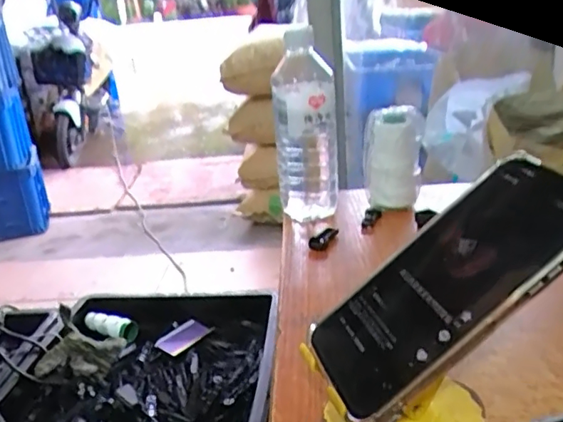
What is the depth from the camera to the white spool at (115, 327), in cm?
103.7
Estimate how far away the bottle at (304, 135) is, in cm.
61.1
